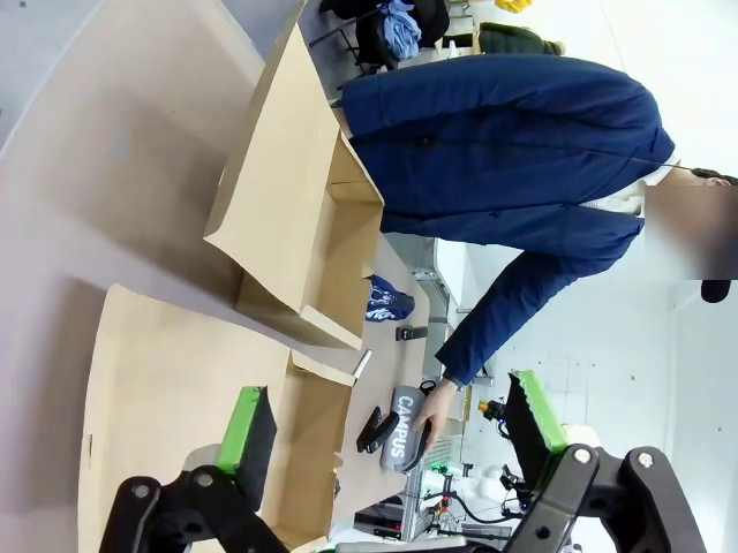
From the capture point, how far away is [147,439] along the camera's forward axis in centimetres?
29.8

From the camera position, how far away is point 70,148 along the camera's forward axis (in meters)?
0.251

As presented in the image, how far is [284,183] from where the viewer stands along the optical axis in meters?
0.357

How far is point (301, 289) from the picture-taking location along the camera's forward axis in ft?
1.392

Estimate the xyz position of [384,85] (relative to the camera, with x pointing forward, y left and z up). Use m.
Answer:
(0.608, -0.024, 0.309)

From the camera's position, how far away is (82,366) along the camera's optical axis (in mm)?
270

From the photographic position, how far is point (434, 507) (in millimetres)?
2085

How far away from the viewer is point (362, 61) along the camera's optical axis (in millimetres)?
2097

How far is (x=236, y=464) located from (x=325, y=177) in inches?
15.75

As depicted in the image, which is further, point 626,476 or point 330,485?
point 330,485

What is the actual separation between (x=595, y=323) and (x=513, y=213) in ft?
9.193

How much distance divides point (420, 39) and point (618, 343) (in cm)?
262.1

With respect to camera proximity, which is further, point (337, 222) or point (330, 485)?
point (337, 222)

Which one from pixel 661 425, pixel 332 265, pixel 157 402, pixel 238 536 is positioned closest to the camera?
pixel 238 536

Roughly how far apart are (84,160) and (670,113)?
2980 mm

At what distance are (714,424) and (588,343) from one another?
1.229m

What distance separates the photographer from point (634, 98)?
0.531 m

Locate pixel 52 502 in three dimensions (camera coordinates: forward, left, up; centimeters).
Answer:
(22.4, 24.6, -17.1)

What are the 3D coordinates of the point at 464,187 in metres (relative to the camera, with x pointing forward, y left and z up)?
(0.707, -0.166, 0.167)

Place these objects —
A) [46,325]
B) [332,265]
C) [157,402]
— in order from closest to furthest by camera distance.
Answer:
1. [46,325]
2. [157,402]
3. [332,265]

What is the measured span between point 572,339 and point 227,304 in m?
3.177

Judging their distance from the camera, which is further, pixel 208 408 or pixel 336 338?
pixel 336 338

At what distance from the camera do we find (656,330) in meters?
2.785
